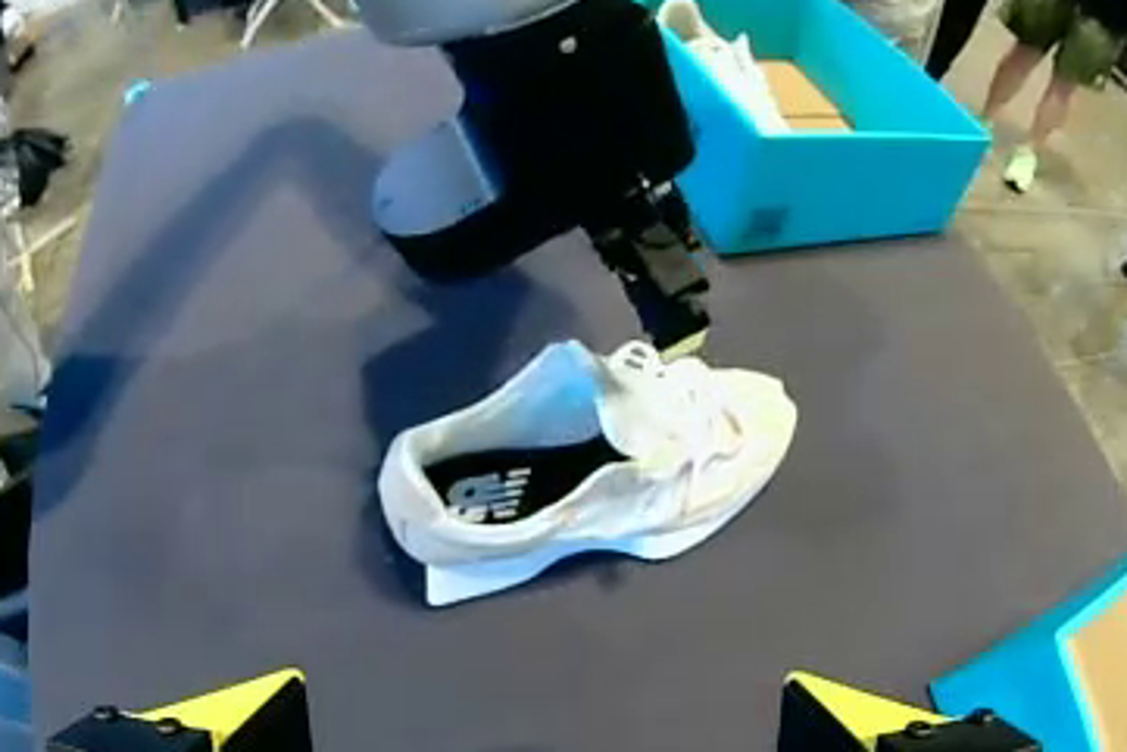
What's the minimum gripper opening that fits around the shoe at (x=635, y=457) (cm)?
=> roughly 12.6 centimetres
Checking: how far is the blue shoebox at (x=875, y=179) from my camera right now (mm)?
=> Close to 523 millimetres.
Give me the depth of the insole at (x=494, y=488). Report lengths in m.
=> That's 0.412 metres.
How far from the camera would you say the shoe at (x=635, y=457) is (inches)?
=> I'd say 14.5 inches.
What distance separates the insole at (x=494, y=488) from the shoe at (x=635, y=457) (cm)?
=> Roughly 9.6 centimetres.
